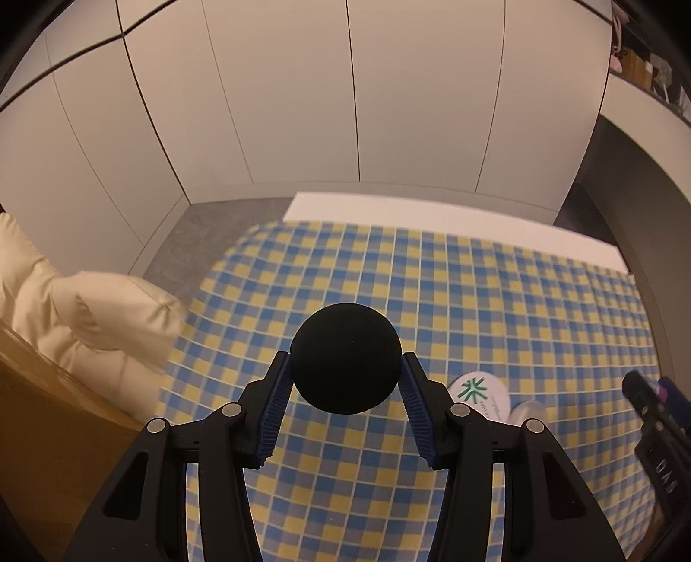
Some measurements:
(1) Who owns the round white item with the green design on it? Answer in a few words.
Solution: Can't tell from the photo.
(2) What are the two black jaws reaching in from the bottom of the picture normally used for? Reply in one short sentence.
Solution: They are used for gripping and picking up objects.
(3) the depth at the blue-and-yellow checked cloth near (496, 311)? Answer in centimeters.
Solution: Close to 23.1 cm.
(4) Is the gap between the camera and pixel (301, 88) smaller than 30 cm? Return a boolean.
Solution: false
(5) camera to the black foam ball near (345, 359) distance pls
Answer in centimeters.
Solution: Close to 11.1 cm.
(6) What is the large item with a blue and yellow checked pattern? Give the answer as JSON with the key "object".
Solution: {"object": "checked cloth"}
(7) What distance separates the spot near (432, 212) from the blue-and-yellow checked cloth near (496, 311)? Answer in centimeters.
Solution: Best guess: 15.2 cm.
